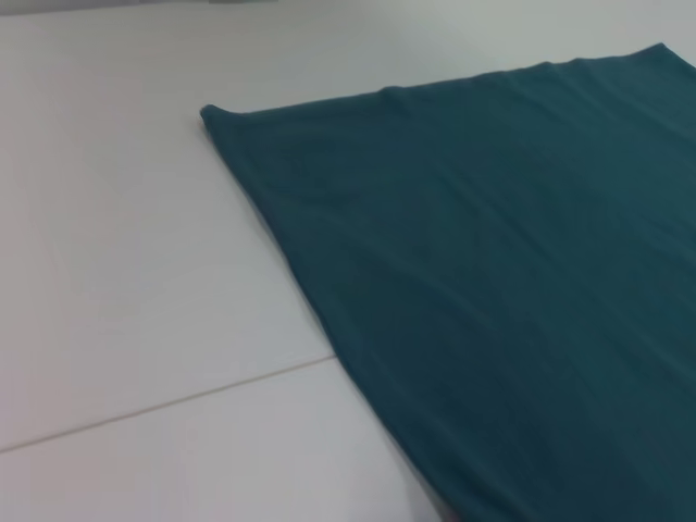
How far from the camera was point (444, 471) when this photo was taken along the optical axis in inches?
12.97

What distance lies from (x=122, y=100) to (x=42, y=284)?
0.246m

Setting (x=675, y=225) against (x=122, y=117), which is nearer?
(x=675, y=225)

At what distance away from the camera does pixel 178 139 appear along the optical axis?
55.6 cm

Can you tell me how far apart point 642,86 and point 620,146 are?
13.7 centimetres

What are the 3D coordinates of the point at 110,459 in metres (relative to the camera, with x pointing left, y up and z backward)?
(0.112, -0.095, -0.326)

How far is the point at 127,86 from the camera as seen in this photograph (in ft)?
2.043

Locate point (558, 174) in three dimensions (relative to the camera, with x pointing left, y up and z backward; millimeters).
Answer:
(-178, 74, -544)

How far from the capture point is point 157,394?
35.7cm

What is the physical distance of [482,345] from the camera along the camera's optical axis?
1.292 ft

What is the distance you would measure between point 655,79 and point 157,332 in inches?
22.69

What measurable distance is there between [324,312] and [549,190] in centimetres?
22.9

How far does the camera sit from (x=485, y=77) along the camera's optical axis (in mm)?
672

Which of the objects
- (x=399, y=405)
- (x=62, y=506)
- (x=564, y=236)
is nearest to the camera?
(x=62, y=506)

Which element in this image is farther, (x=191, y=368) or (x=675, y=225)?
(x=675, y=225)

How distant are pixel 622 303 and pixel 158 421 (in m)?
0.293

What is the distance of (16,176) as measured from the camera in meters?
0.501

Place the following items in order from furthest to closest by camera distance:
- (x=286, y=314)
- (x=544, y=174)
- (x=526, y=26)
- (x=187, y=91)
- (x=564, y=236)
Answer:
(x=526, y=26) > (x=187, y=91) > (x=544, y=174) > (x=564, y=236) > (x=286, y=314)

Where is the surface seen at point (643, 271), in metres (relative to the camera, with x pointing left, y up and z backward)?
(-0.205, -0.004, -0.454)

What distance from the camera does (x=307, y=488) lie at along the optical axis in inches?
12.56

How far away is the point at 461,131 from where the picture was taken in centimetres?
59.0

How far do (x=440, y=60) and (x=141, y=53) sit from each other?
1.019ft
